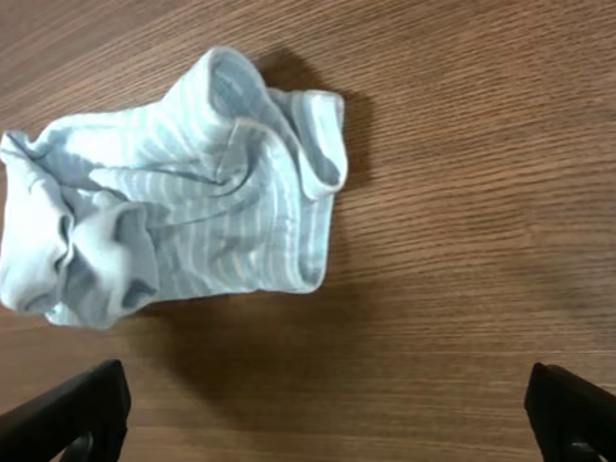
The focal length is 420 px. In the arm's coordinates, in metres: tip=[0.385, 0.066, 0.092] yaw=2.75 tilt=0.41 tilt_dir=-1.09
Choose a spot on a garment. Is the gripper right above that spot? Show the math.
Garment: at (168, 205)
Where the gripper would land: (410, 270)
Error right in the image: about -0.121 m
Error up in the image: about 0.027 m
Image right, in the arm's axes = (cos(yaw), sin(yaw)) = (cos(2.75), sin(2.75)) = (-0.924, 0.382)
Image up, in the arm's axes = (-sin(yaw), cos(yaw)) = (-0.382, -0.924)
Move = error right * image right + error up * image up = -0.121 * (-0.924, 0.382) + 0.027 * (-0.382, -0.924) = (0.101, -0.071) m
New position = tip + move = (0.385, 0.066) + (0.101, -0.071) = (0.486, -0.005) m
Distance to move = sqrt(0.101^2 + (-0.071)^2) = 0.123 m
Lined up (within 0.02 m)? 0.123 >= 0.02, so no
